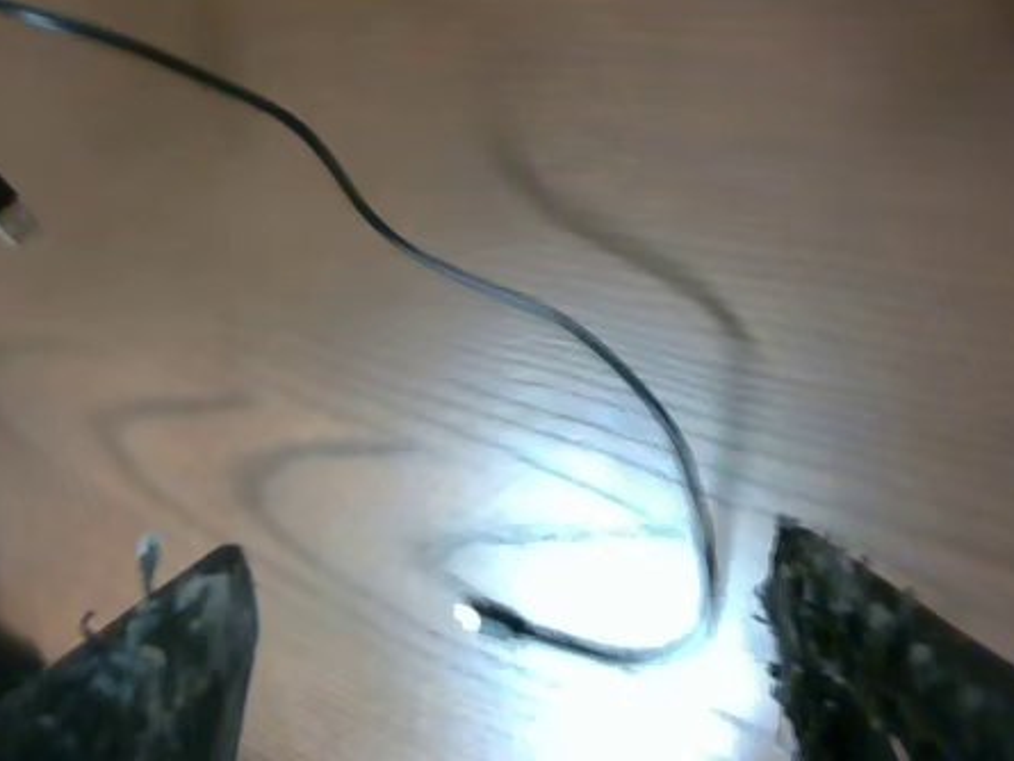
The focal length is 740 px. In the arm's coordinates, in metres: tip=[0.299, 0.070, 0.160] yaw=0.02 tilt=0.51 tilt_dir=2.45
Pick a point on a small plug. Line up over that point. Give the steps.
Small plug: at (10, 226)
Spot straight below the gripper: (690, 403)
Gap right in the picture ~ -0.346 m
Gap up in the picture ~ 0.066 m
Picture right, in the arm's axes = (cos(yaw), sin(yaw)) = (cos(0.02), sin(0.02)) = (1.000, 0.020)
Picture up, in the arm's axes = (-sin(yaw), cos(yaw)) = (-0.020, 1.000)
Move = gap right * picture right + gap up * picture up = -0.346 * (1.000, 0.020) + 0.066 * (-0.020, 1.000) = (-0.347, 0.059) m
Target = tip + move = (0.299, 0.070) + (-0.347, 0.059) = (-0.048, 0.129) m
Length of the move = sqrt((-0.347)**2 + 0.059**2) = 0.352 m
Already lined up (within 0.02 m)? 0.352 >= 0.02, so no
